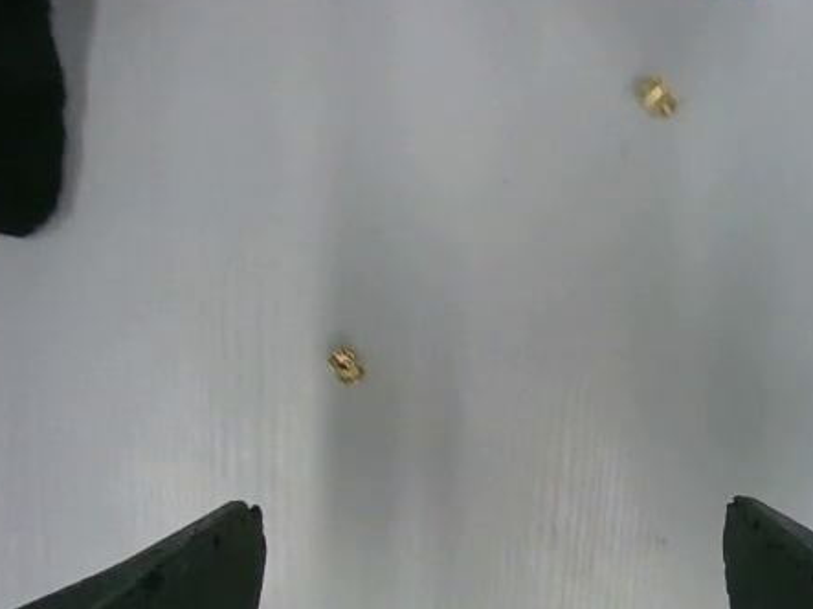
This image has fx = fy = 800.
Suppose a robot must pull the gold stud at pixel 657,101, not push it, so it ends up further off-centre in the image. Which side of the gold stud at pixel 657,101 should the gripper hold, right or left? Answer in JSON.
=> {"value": "right"}
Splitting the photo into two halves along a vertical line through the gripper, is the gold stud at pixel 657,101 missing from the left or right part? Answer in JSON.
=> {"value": "left"}
